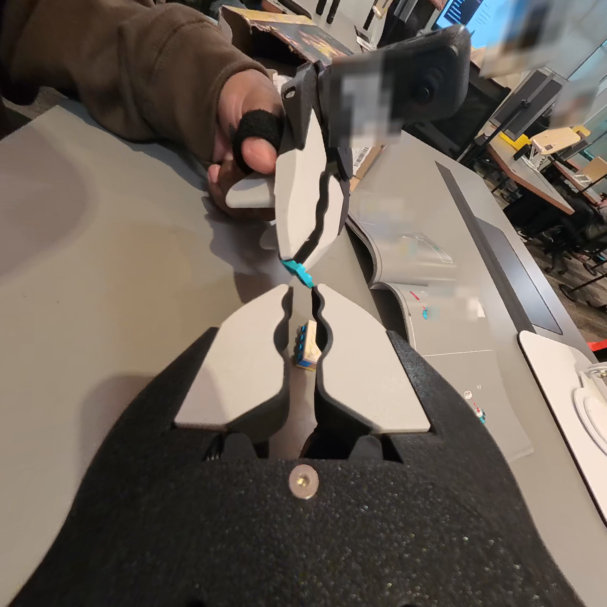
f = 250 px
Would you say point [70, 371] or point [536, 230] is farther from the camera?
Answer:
point [536, 230]
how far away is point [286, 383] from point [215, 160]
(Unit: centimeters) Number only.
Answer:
22.2
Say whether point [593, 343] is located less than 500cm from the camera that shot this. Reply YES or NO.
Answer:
YES
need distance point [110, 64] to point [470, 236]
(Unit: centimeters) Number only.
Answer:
52.8
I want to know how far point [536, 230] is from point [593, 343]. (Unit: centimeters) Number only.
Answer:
155.4
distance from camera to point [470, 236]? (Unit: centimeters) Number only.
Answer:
46.0
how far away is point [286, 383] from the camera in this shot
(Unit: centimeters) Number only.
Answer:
7.5
